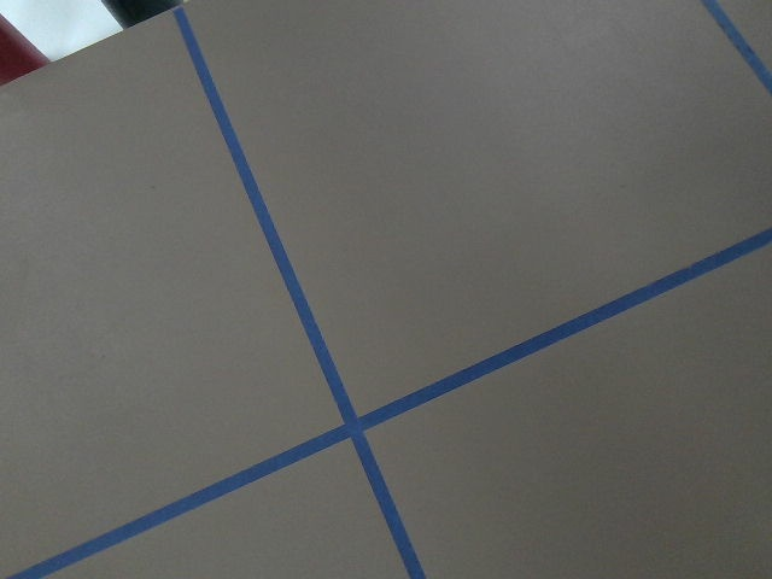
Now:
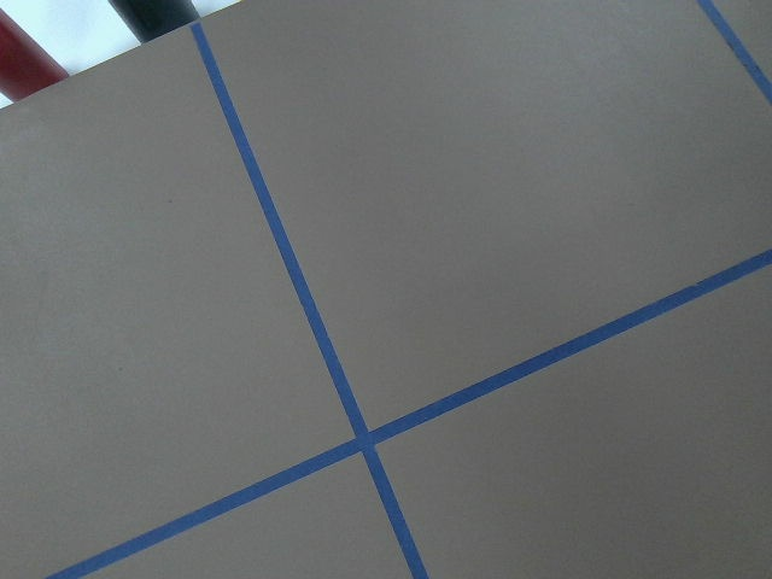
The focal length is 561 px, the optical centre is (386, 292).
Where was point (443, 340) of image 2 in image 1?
[433, 325]
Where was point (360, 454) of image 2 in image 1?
[348, 440]
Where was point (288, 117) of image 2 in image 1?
[274, 101]
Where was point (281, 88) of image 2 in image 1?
[267, 72]
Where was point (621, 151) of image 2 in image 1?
[612, 132]
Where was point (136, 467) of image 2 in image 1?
[119, 458]
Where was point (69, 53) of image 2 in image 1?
[51, 41]
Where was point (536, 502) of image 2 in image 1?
[529, 488]
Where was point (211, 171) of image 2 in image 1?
[195, 157]
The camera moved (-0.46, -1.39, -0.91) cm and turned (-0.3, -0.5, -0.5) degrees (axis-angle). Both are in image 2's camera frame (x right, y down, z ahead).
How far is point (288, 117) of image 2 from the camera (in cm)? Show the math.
Match in image 1: (274, 101)
Lens distortion: small
With the camera's turn undone = (274, 101) rotated by (0.3, 0.5, 0.5) degrees = (281, 97)
Disparity in y = 97 − 117 = -20 px
Pixels from centre = 97 − 292 = -195 px
Depth = (focal length × move down − pixels from centre × move ahead) / disparity = (561 × (-1.39) − (-195) × (-0.91)) / (-20) = (-779.79 − 177.45) / (-20) = -957.24 / (-20) = 47.9 cm
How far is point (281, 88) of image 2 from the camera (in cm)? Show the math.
Match in image 1: (267, 72)
Lens distortion: small
With the camera's turn undone = (267, 72) rotated by (0.3, 0.5, 0.5) degrees = (274, 68)
Disparity in y = 68 − 88 = -20 px
Pixels from centre = 68 − 292 = -224 px
Depth = (focal length × move down − pixels from centre × move ahead) / disparity = (561 × (-1.39) − (-224) × (-0.91)) / (-20) = (-779.79 − 203.84) / (-20) = -983.63 / (-20) = 49.2 cm
